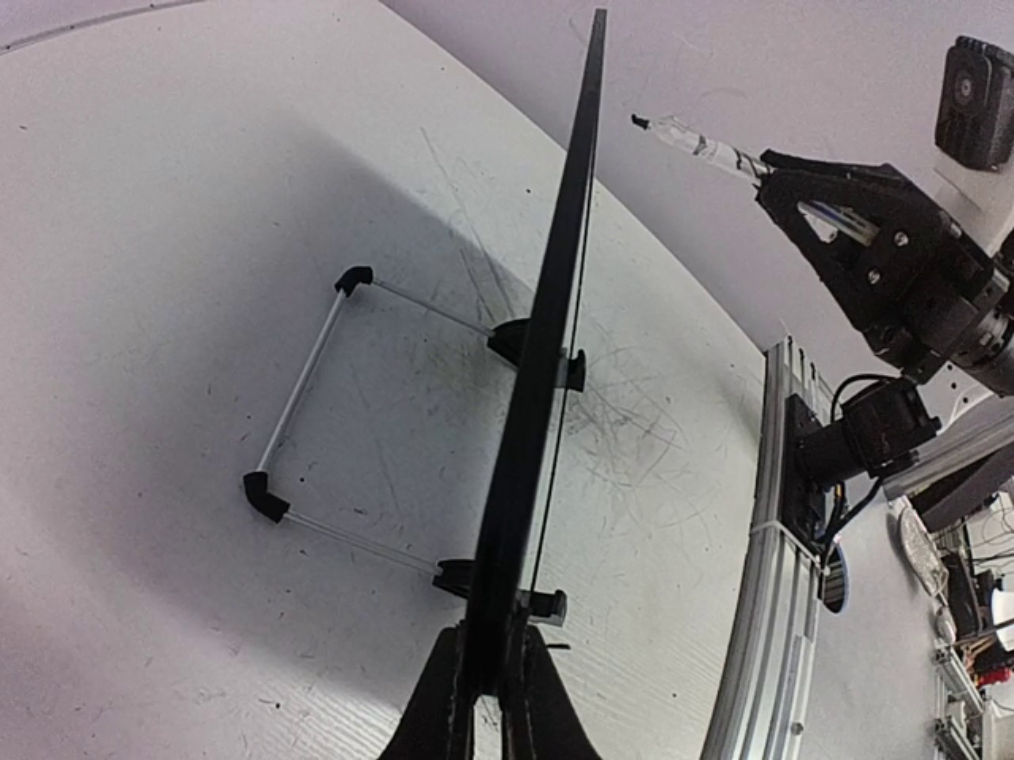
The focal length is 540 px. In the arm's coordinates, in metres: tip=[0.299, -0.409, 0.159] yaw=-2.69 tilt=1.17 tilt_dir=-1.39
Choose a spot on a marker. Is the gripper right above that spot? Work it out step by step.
Marker: at (697, 146)
Spot straight below the gripper: (304, 673)
Error right in the image ≈ 0.062 m
Error up in the image ≈ 0.170 m
Image right, in the arm's axes = (cos(yaw), sin(yaw)) = (cos(-2.69), sin(-2.69)) = (-0.900, -0.436)
Image up, in the arm's axes = (-sin(yaw), cos(yaw)) = (0.436, -0.900)
Move = error right × image right + error up × image up = 0.062 × (-0.900, -0.436) + 0.170 × (0.436, -0.900) = (0.018, -0.180) m
New position = tip + move = (0.299, -0.409) + (0.018, -0.180) = (0.317, -0.589) m
Distance to move = √(0.018² + (-0.180)²) = 0.181 m
Lined up (within 0.02 m)? 0.181 ≥ 0.02, so no
